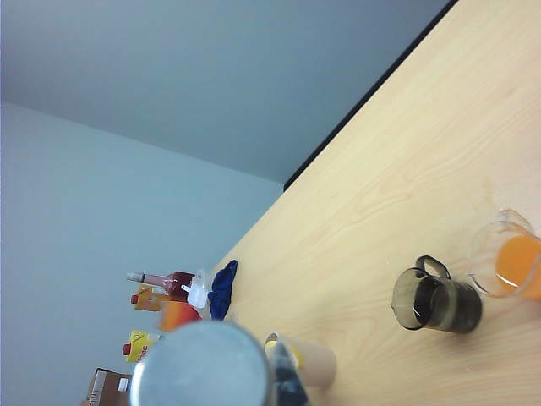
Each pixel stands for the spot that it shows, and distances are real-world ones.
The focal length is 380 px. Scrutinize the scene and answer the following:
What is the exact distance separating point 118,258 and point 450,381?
2230 mm

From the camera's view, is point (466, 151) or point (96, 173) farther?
point (96, 173)

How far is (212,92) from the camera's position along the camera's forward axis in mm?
2227

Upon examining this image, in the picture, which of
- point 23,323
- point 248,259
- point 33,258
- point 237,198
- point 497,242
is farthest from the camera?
point 237,198

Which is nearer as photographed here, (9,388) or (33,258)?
(9,388)

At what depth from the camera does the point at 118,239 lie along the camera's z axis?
2.356 metres

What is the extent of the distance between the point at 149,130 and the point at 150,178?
32.3 cm

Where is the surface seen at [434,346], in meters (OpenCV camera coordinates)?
(0.169, 0.153, 0.408)

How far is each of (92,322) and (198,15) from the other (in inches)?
66.22

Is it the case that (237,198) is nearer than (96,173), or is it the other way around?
(96,173)

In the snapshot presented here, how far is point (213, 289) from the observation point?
117.4 centimetres

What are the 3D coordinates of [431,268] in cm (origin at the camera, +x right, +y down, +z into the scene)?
(16.8, 7.2, 41.5)

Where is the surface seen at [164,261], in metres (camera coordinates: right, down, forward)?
(-0.693, 0.374, 2.404)

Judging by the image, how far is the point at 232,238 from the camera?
2673 mm

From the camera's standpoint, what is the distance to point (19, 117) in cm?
245.4

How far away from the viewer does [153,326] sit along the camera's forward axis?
221.8 cm

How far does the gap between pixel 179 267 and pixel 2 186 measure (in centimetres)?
111.9

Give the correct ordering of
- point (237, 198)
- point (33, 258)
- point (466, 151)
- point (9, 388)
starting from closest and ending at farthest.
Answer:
point (466, 151) → point (9, 388) → point (33, 258) → point (237, 198)

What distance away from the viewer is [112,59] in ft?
6.796

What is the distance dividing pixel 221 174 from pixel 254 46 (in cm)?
113.6

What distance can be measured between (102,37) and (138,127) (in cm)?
69.4

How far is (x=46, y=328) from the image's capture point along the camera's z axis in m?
2.014

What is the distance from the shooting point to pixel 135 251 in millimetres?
2364
